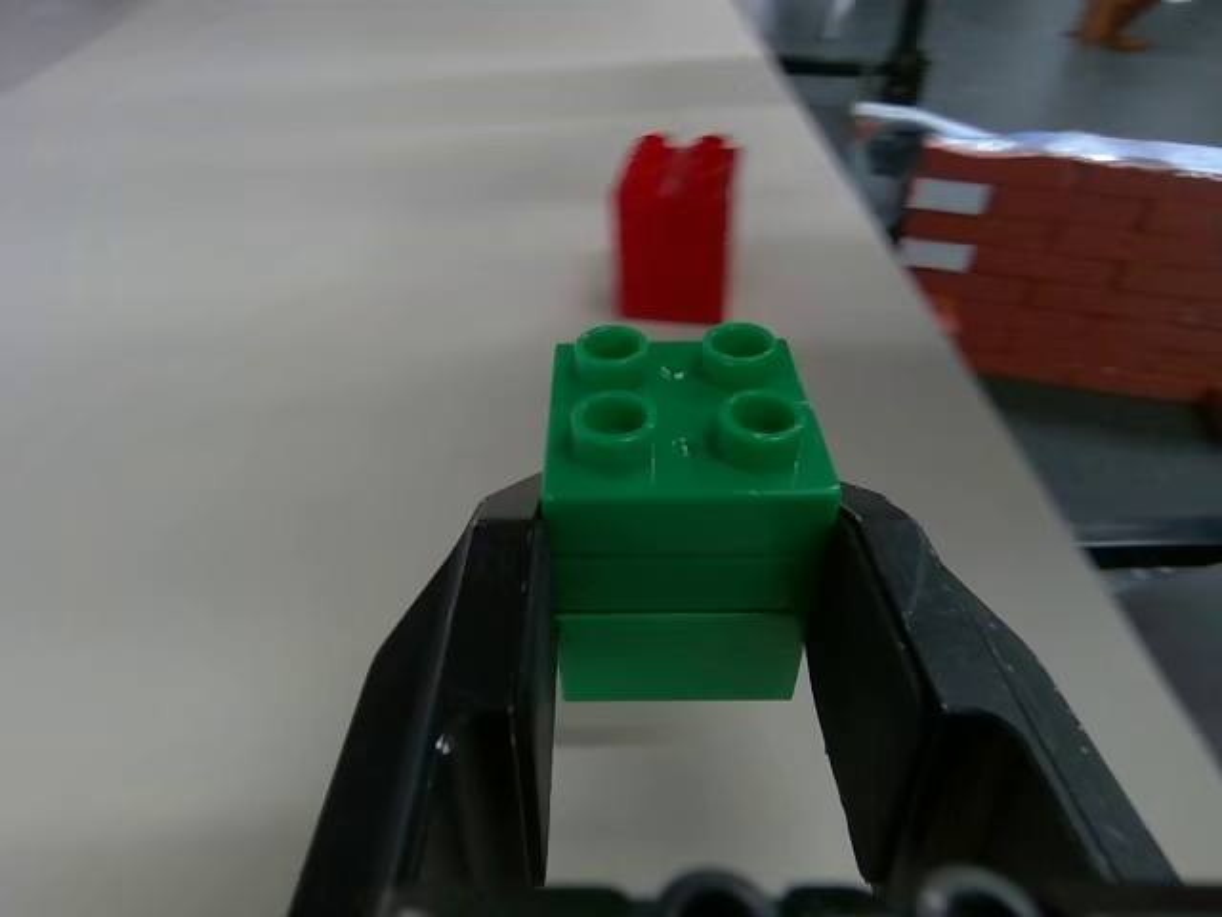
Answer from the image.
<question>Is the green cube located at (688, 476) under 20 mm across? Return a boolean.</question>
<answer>False</answer>
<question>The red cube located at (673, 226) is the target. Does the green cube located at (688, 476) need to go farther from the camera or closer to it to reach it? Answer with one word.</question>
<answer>Farther.</answer>
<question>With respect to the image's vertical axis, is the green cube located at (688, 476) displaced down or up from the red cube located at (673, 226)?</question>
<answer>Down.</answer>
